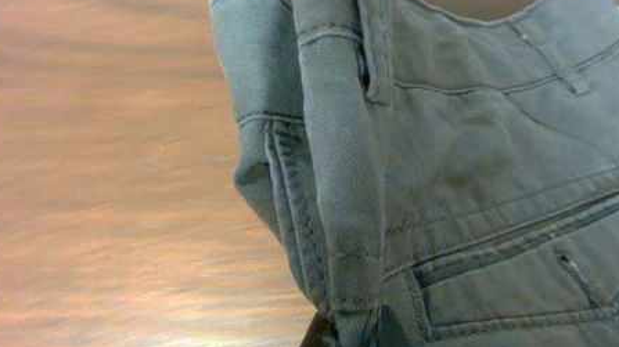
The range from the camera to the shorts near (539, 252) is 0.21m.
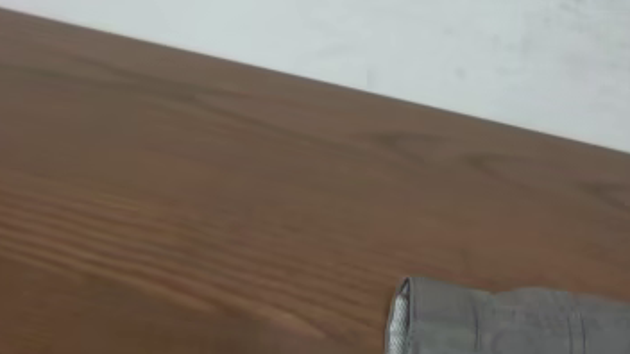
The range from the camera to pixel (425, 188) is 0.46m.
